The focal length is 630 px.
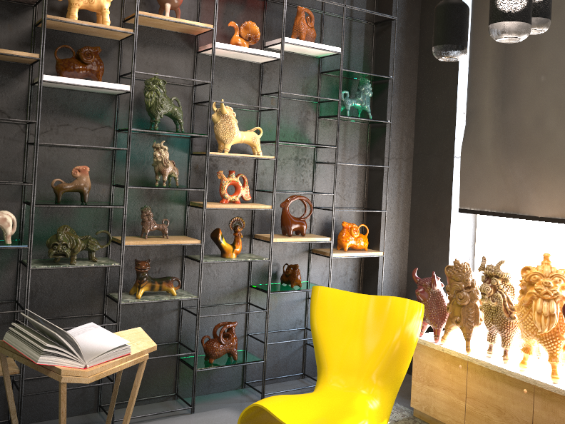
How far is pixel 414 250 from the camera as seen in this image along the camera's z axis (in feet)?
16.2

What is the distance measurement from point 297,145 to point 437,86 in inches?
46.9

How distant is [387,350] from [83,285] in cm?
185

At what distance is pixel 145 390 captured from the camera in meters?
4.16

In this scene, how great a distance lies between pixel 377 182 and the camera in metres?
4.89

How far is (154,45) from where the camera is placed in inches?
157

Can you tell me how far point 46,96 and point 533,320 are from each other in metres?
2.95

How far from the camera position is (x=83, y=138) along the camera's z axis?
381 cm

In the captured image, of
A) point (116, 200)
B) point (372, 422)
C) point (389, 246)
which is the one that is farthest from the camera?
point (389, 246)

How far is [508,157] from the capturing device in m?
4.16

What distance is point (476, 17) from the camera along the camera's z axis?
441cm

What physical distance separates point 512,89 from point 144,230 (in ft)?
8.43

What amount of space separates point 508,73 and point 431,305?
5.41 feet

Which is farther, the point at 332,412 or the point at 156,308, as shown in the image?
the point at 156,308

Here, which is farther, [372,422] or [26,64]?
[26,64]

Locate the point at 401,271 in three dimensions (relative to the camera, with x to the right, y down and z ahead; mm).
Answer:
(939, 468, 4993)

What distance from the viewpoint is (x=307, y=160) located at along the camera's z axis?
466 cm

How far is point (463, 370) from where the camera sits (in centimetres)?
374

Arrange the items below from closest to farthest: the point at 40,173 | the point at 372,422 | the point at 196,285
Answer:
the point at 372,422 < the point at 40,173 < the point at 196,285

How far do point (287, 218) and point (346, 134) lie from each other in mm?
898

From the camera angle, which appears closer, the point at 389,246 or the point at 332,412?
the point at 332,412

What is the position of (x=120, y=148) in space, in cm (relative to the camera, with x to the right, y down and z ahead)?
(-93, -36, 365)

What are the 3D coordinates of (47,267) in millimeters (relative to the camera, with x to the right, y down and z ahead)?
(-1272, 295, 3522)
